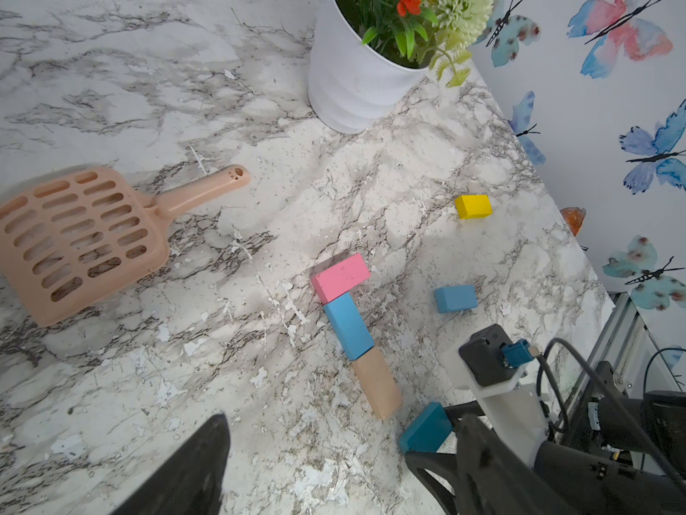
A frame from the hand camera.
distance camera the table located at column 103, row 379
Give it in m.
0.206 m.
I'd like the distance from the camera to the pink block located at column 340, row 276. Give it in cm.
30.0 cm.
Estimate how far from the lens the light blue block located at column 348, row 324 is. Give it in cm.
28.8 cm.
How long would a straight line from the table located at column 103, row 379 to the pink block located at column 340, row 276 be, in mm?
206 mm.
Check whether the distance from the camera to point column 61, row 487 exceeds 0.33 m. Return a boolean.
False
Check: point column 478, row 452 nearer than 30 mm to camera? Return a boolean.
False
